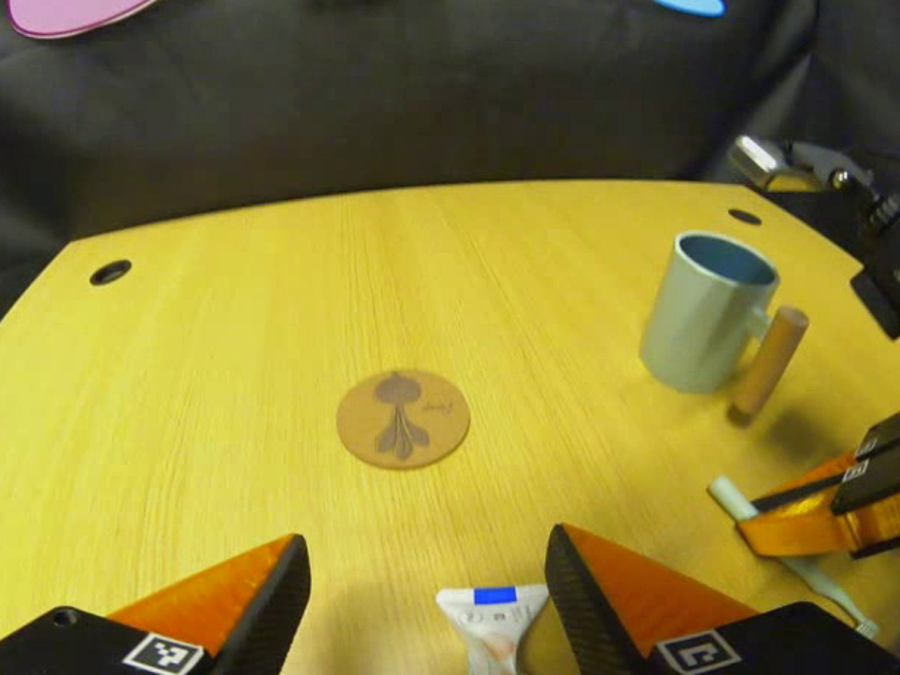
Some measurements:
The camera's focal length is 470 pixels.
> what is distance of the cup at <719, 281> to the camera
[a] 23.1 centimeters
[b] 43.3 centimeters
a
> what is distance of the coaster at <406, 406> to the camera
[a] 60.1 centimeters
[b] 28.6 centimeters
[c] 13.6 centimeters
b
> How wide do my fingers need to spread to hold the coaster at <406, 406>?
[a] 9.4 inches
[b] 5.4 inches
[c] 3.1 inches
c
